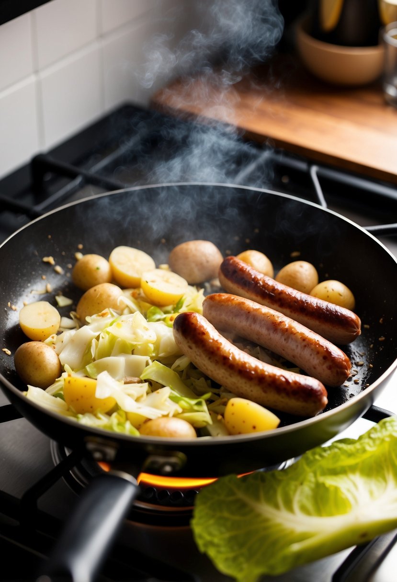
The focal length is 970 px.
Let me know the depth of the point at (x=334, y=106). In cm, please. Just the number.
127.0
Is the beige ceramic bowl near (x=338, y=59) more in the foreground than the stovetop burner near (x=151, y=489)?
no
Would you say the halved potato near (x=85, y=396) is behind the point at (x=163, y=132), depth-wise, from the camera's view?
no
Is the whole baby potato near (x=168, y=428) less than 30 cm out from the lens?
no
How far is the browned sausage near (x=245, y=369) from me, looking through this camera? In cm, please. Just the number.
77.3
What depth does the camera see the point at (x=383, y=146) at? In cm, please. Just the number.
117.7
